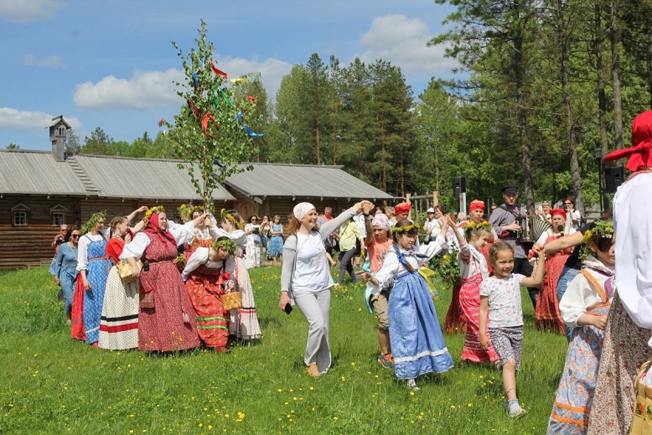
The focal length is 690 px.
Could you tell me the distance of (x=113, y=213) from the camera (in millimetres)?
31844

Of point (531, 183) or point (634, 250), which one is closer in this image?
point (634, 250)

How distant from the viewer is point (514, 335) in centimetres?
584

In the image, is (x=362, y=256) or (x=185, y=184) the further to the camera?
(x=185, y=184)

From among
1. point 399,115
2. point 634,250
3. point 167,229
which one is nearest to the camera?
point 634,250

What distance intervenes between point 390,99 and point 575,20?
2985 centimetres

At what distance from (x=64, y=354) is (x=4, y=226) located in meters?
22.2

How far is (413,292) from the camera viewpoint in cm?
660

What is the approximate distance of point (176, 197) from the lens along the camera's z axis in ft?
106

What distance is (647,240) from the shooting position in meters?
3.14

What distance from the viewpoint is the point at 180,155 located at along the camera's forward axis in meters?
10.9

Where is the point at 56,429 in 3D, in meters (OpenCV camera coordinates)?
(-2.17, 1.71, 5.61)

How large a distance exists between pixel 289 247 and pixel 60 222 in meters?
25.7

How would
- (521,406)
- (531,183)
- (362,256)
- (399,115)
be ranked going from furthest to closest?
(399,115) → (531,183) → (362,256) → (521,406)

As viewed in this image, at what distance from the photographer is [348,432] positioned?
4.96 meters

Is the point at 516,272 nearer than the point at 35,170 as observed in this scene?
Yes

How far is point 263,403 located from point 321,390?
0.65m

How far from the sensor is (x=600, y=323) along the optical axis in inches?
160

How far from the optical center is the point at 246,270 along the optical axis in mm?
9539

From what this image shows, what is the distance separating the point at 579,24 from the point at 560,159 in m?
22.4

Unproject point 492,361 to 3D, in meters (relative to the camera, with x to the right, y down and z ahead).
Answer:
(1.75, 1.51, 7.30)

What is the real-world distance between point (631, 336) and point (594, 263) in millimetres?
921

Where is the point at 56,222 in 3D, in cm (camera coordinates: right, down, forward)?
(-1170, 22, 3017)
